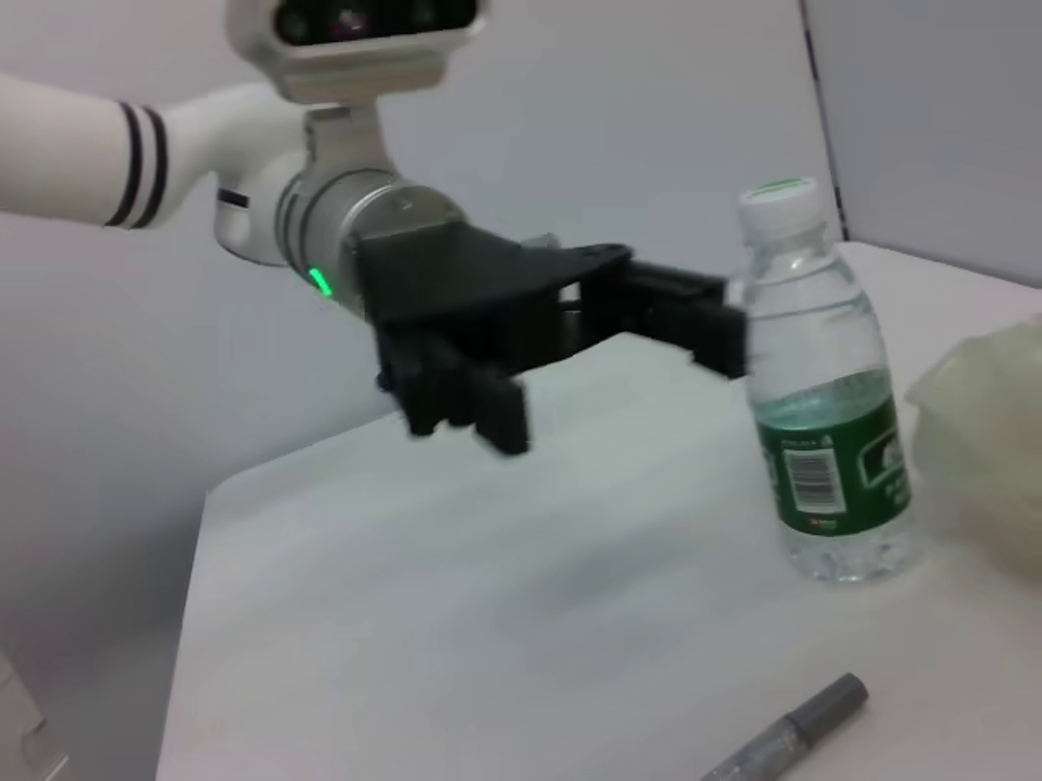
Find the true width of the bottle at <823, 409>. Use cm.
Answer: 5.7
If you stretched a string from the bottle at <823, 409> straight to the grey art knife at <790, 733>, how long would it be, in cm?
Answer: 12.9
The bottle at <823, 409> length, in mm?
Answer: 180
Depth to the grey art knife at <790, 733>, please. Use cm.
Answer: 35.7
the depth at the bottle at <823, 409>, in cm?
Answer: 40.9
